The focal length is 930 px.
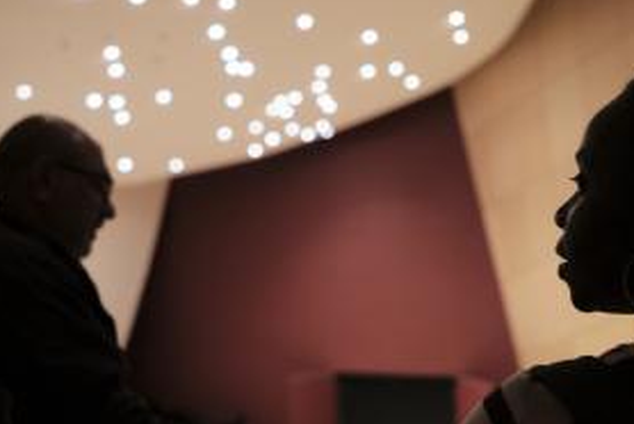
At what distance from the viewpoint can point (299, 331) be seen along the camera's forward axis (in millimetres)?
8277

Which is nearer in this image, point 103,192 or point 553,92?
point 103,192

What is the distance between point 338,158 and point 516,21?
7.20 feet

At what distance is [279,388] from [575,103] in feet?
12.5

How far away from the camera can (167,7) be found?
19.2ft

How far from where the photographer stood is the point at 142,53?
20.8 feet

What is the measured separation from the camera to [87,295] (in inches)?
58.3

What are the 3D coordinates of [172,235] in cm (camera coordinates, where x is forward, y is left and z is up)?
(909, 143, -24)

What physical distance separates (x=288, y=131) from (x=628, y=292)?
6.67 metres

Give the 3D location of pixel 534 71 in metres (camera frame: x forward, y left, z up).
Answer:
(6.36, -1.42, 0.91)

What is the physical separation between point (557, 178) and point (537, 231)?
1.53ft

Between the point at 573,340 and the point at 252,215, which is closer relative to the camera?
the point at 573,340

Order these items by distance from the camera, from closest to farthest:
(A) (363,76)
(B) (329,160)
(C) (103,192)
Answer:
(C) (103,192), (A) (363,76), (B) (329,160)

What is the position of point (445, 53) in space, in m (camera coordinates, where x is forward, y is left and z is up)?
(6.56, -0.87, 1.07)

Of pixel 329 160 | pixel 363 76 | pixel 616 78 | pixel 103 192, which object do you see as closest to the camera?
pixel 103 192

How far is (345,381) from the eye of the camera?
26.7 ft

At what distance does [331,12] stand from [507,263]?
7.60ft

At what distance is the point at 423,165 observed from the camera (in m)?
7.56

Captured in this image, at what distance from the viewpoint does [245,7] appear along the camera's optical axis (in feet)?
19.4

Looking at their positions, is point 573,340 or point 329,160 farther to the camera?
point 329,160

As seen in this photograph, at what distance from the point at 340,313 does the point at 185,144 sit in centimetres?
197

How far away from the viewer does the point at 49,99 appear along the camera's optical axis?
22.0 ft

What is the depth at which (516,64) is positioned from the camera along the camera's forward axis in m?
6.55
